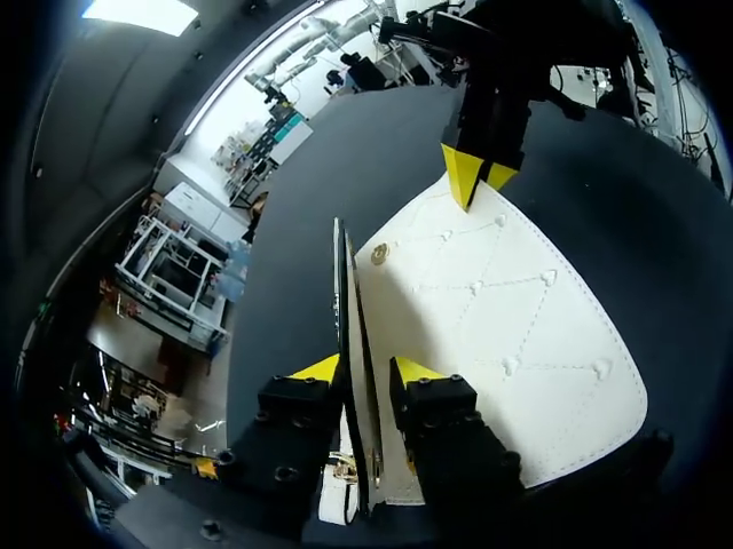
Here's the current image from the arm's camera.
Is the camera closer to the quilted white panel at x=515, y=321 than to the point at x=188, y=142?
yes
How far back from the lens is the point at x=304, y=262?
~387 mm
how far away is the point at x=537, y=325 from the camera in this shot
~88 mm
Range to the point at x=478, y=156?
~124 mm
